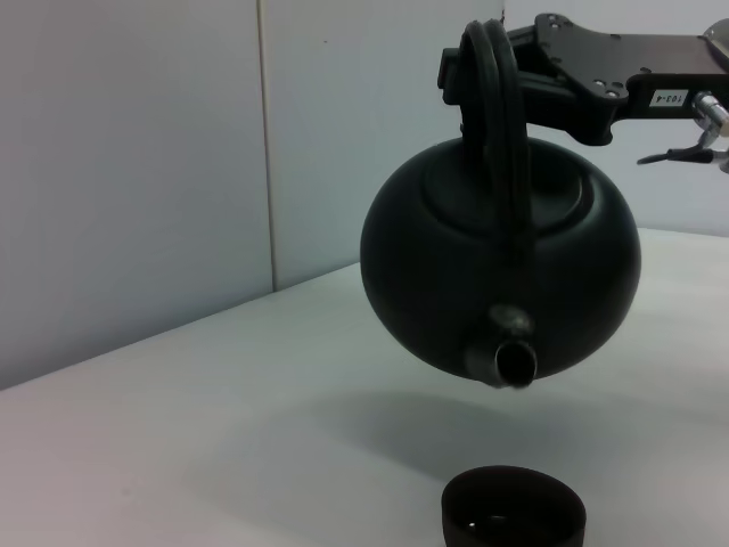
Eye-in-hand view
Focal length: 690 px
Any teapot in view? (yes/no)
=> Yes
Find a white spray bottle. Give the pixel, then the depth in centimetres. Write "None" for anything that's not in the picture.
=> None
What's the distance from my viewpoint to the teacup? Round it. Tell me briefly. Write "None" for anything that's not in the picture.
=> The teacup sits 28cm from the camera.
